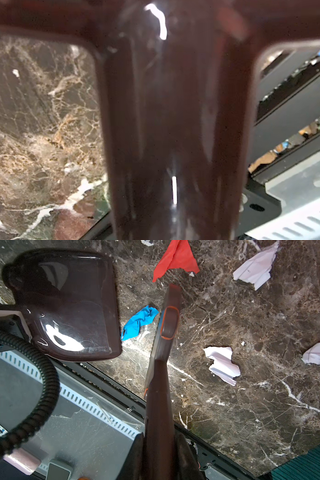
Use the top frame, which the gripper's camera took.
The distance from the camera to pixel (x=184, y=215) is 6 cm.
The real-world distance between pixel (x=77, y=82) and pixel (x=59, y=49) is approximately 2 cm.
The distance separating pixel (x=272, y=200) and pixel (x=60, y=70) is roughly 15 cm.
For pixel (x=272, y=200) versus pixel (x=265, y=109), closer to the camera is pixel (x=265, y=109).
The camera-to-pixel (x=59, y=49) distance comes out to 15 cm.
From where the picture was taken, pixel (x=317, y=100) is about 15 cm away.
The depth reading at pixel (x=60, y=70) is 16 cm.
